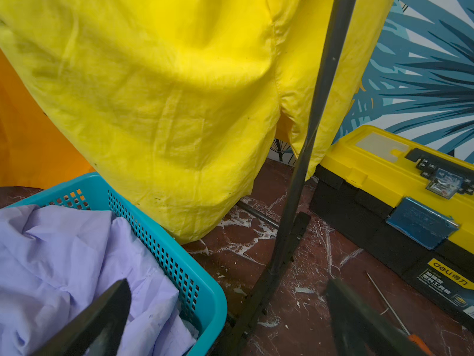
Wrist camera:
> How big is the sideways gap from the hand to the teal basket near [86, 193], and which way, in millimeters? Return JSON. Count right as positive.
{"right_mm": -270}
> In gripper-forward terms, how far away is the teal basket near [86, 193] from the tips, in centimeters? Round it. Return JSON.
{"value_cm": 26}
